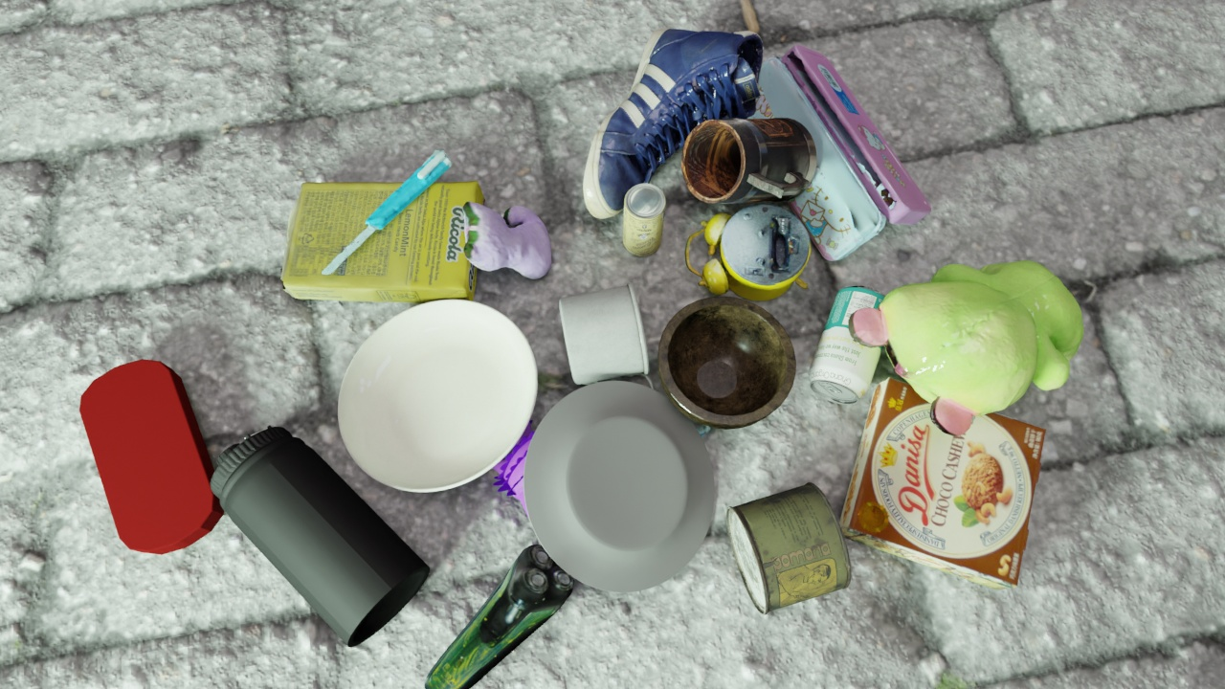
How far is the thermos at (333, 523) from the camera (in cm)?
73.1
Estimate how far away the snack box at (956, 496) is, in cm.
76.5
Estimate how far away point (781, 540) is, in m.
0.686
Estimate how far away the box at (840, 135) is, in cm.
88.3
